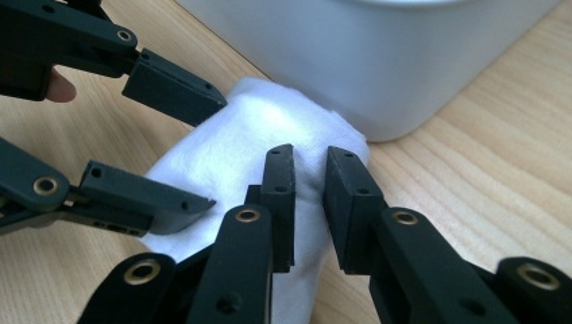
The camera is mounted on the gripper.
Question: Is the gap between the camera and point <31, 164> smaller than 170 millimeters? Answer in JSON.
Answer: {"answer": true}

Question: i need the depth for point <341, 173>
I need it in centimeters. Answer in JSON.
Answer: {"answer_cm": 8.4}

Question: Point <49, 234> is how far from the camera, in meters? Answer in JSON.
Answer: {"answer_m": 0.143}

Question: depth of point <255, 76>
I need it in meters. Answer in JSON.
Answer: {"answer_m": 0.177}

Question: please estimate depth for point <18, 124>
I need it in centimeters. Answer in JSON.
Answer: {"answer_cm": 18.0}

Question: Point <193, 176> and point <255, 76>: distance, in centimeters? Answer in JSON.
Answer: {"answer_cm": 8.7}

